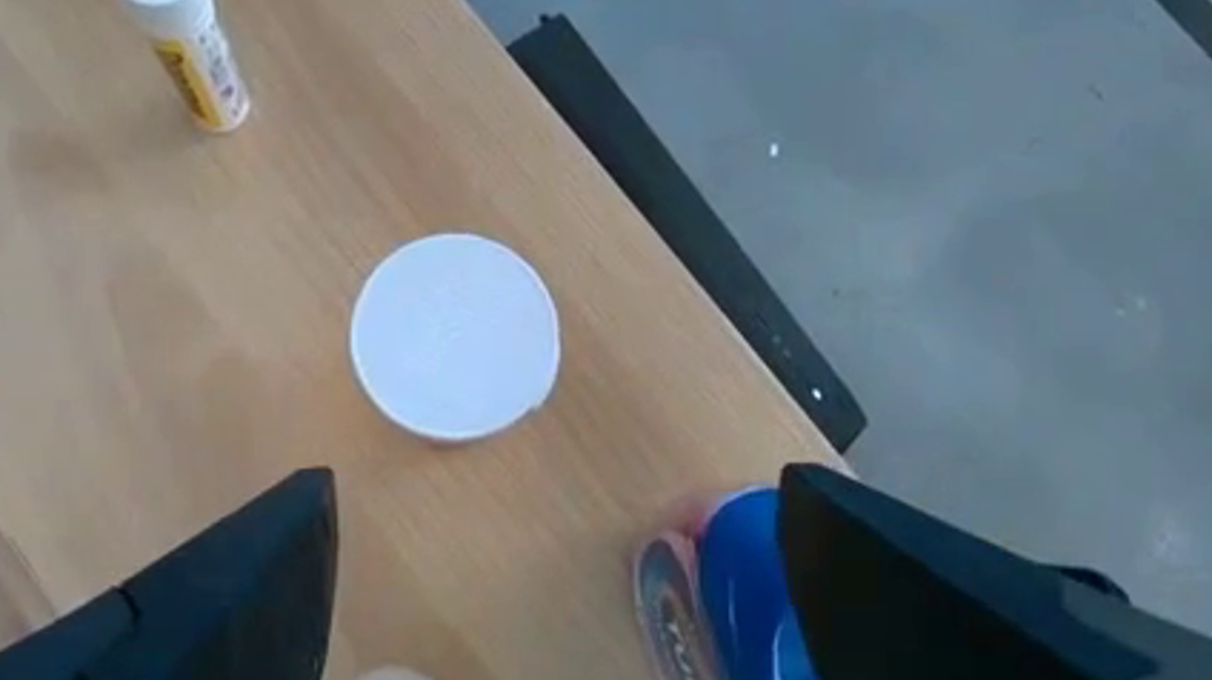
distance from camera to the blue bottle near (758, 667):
17.1cm
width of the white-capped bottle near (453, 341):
4.6cm
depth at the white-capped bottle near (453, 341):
20.1cm
